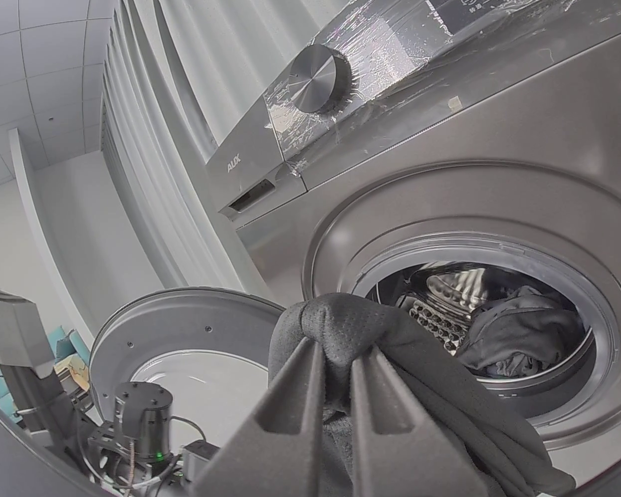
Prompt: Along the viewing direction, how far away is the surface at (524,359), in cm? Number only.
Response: 30.9

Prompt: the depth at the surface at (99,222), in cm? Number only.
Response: 321.4

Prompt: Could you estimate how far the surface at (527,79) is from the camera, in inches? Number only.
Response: 4.0

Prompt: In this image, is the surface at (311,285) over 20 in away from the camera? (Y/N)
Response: N

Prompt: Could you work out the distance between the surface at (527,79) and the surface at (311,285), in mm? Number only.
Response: 341

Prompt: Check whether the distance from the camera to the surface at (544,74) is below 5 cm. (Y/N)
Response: N

